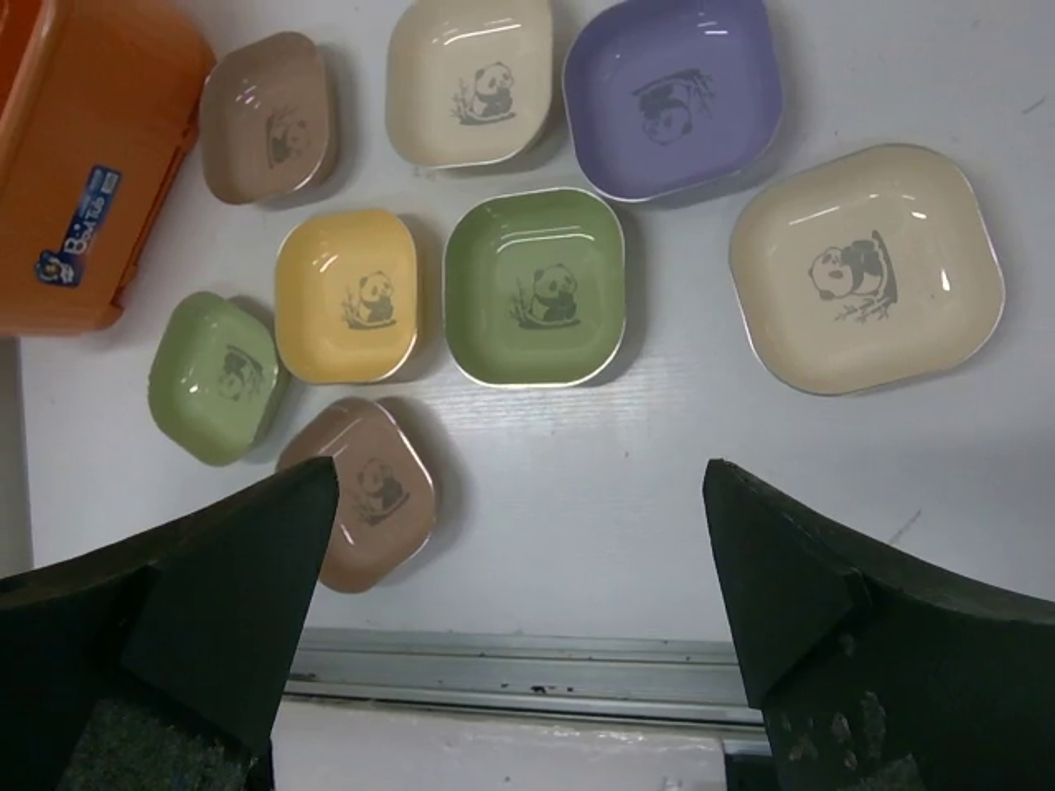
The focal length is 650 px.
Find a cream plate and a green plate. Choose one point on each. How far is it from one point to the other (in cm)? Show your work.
Cream plate: pixel (869, 280), depth ≈ 42.2 cm
Green plate: pixel (533, 267), depth ≈ 50.8 cm
Difference in the image plane ≈ 22.3 cm
Depth difference = 50.8 − 42.2 = 8.6 cm
Total distance = √(difference in the image plane² + depth difference²) = √(22.3² + 8.6²) = 23.9 cm
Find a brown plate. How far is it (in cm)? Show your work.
Pixel: (386, 511)
Opposite edges: (330, 406), (391, 570)
Apparent size = √((391 − 330)² + (570 − 406)²) = 175 px
Actual size ≈ 14.6 cm
Depth = focal length × actual size ÷ apparent size = 650 × 14.6 ÷ 175 = 54.2 cm
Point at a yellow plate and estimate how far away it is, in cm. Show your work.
Pixel: (346, 276)
Opposite edges: (346, 213), (346, 383)
Apparent size = 383 − 213 = 170 px
Actual size ≈ 14.3 cm
Depth = focal length × actual size ÷ apparent size = 650 × 14.3 ÷ 170 = 54.7 cm
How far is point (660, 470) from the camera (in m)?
0.472
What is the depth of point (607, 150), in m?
0.478
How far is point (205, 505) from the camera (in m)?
0.629
